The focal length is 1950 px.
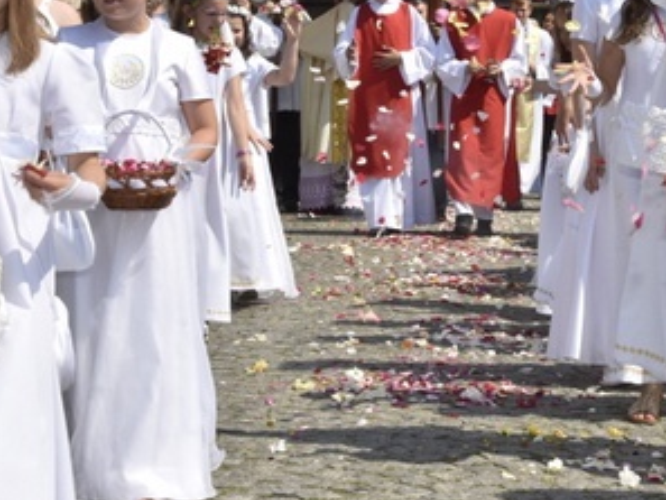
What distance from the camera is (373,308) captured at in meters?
12.7

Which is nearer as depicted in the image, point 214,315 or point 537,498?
point 537,498

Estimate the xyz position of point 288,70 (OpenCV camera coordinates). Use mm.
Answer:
(-299, -1195, 12976)

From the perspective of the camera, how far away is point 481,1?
18318mm

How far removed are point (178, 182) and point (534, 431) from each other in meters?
2.13

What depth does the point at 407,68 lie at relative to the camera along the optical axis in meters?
18.6

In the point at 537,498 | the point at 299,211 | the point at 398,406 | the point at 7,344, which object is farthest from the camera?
the point at 299,211

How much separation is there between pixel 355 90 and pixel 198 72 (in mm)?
11694

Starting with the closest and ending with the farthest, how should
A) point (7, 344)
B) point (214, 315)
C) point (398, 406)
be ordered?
point (7, 344), point (398, 406), point (214, 315)

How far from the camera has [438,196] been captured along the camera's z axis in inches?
851

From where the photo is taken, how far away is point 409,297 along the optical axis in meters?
13.4

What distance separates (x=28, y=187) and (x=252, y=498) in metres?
2.07

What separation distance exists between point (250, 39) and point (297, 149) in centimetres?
697

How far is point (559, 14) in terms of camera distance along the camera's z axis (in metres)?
15.7

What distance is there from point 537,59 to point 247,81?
5.35m

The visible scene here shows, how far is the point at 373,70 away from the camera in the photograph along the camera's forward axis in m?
18.7

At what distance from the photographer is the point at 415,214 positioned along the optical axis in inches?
779

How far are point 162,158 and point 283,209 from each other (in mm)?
16155

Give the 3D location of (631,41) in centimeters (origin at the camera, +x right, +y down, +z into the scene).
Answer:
(131, -91, 847)

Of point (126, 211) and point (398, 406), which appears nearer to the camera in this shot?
point (126, 211)

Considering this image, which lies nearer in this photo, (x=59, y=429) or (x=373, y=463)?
(x=59, y=429)

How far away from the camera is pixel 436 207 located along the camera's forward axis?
2067 cm

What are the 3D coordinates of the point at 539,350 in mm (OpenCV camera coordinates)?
(1149, 562, 10844)
